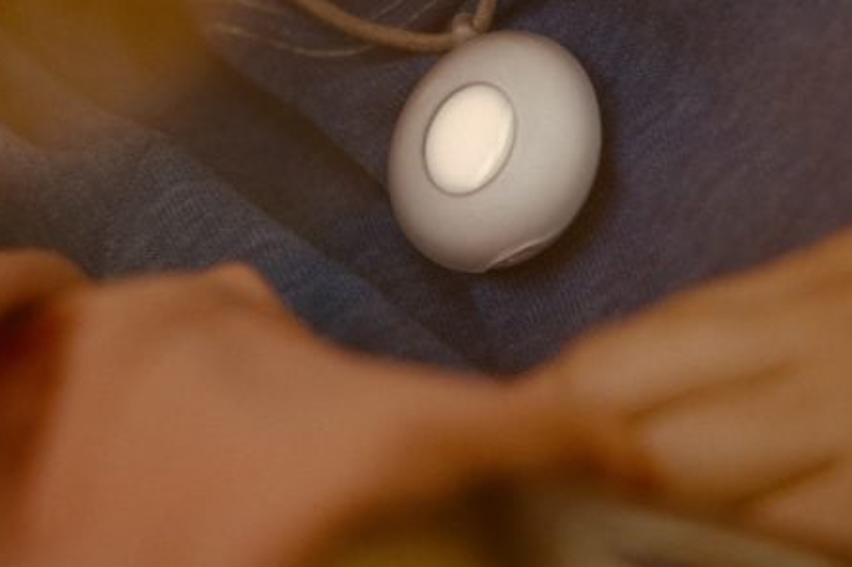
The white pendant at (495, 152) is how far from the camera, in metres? ~0.221m
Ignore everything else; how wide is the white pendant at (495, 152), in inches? ~1.5in
